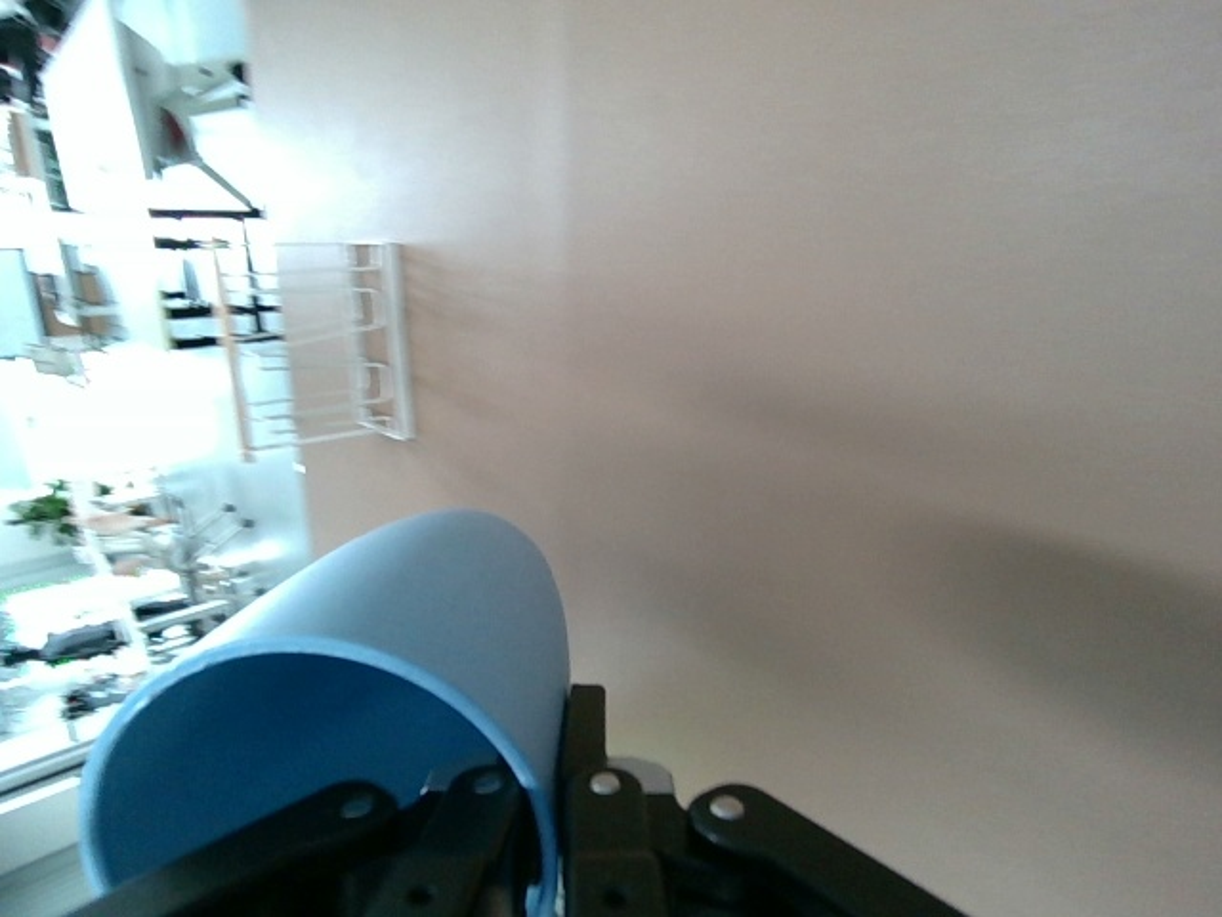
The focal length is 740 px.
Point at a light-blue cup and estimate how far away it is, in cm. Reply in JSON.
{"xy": [405, 660], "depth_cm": 10.7}
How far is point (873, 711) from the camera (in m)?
0.44
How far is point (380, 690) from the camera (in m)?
0.19
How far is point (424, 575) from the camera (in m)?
0.13
